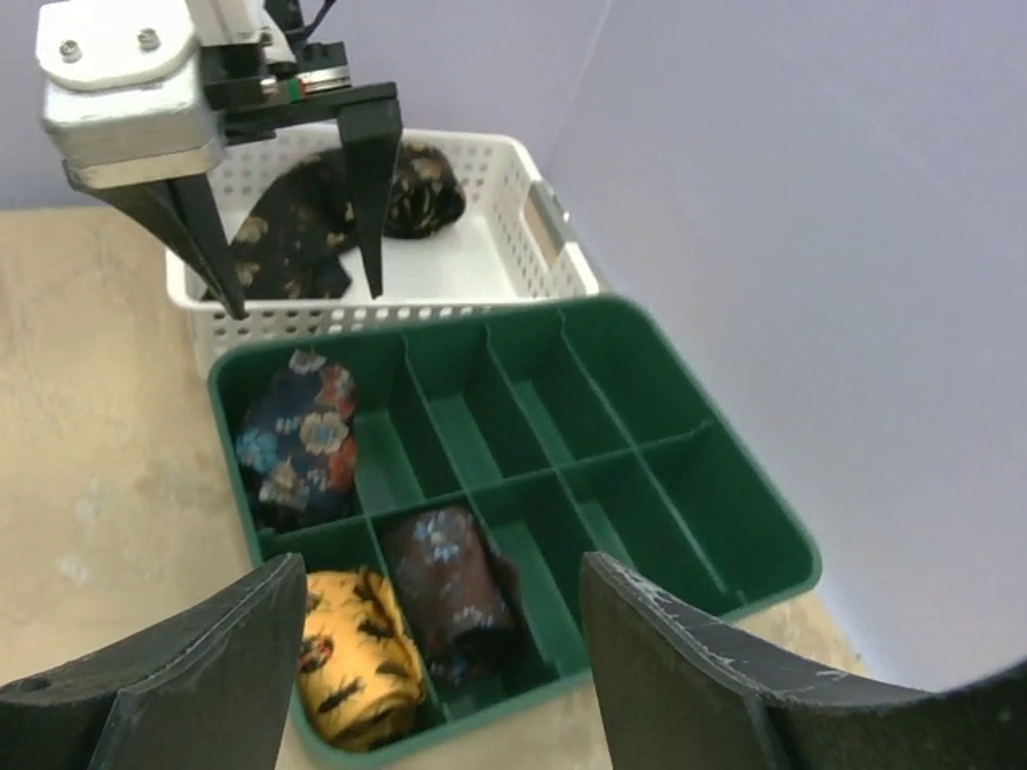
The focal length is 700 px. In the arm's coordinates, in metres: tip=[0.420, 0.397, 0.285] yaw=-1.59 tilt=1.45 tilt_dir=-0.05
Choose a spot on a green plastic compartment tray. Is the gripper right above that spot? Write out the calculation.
Green plastic compartment tray: pixel (663, 504)
Going straight down, the gripper lands: below the picture
Gap right in the picture ≈ 0.184 m
Gap up in the picture ≈ 0.159 m
Picture right, in the arm's axes = (cos(yaw), sin(yaw)) = (cos(-1.59), sin(-1.59)) = (-0.019, -1.000)
Picture up, in the arm's axes = (-sin(yaw), cos(yaw)) = (1.000, -0.019)
Move = gap right · picture right + gap up · picture up = 0.184 · (-0.019, -1.000) + 0.159 · (1.000, -0.019) = (0.156, -0.187) m
Goal = tip + move = (0.420, 0.397) + (0.156, -0.187) = (0.576, 0.210) m
Length of the move = √(0.156² + (-0.187)²) = 0.244 m
Lined up (within 0.02 m)? 0.244 ≥ 0.02, so no
